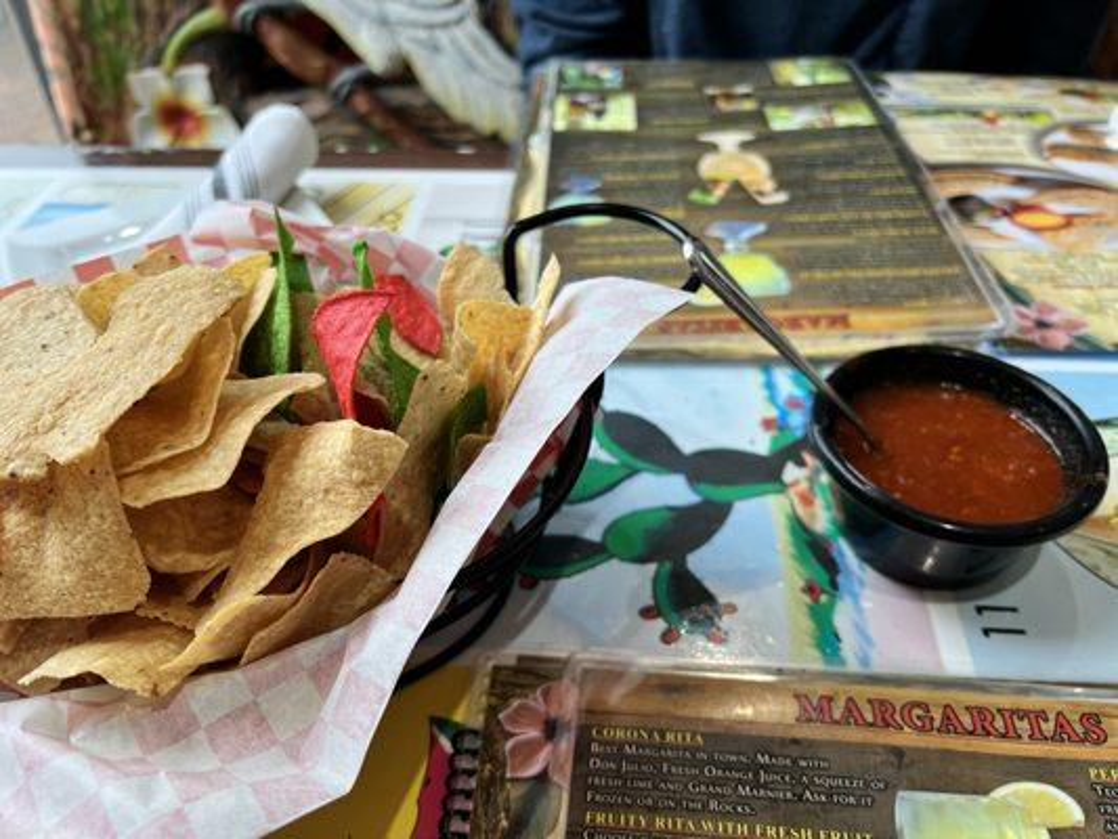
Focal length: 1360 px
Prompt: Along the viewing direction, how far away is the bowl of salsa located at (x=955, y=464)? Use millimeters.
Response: 468 millimeters

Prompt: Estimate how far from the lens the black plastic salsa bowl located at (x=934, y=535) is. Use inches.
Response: 17.2 inches

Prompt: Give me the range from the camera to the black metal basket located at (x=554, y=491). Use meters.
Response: 0.433 meters

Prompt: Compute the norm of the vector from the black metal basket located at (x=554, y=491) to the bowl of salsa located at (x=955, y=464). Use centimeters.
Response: 14.3 centimeters

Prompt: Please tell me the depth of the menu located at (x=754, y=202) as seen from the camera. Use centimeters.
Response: 68.6 centimeters

